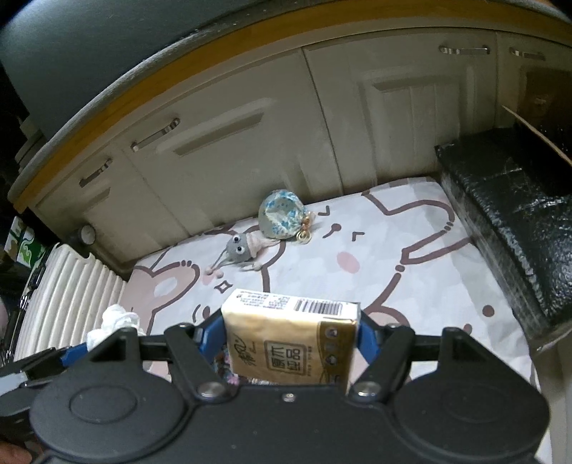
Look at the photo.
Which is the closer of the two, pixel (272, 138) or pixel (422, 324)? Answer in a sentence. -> Pixel (422, 324) is closest.
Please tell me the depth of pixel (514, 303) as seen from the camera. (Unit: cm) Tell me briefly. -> 25.4 centimeters.
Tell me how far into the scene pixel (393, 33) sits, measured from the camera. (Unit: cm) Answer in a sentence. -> It's about 26.6 centimeters away.
